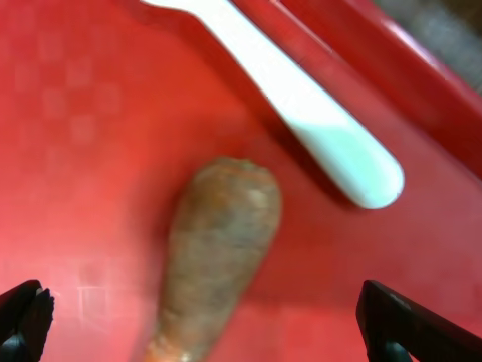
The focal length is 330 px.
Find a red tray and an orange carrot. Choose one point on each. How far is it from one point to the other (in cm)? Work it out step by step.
Red tray: at (4, 151), depth ≈ 14.1 cm
Orange carrot: at (219, 241), depth ≈ 9.6 cm
Difference across the image ≈ 9.7 cm
Depth difference = 14.1 - 9.6 = 4.5 cm
Straight-line distance = sqrt(difference across the image^2 + depth difference^2) = sqrt(9.7^2 + 4.5^2) = 10.7 cm
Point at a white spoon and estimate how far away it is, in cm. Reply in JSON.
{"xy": [304, 116], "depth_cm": 12.1}
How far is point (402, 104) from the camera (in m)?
0.124
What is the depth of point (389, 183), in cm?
12.2
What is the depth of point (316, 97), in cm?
12.1
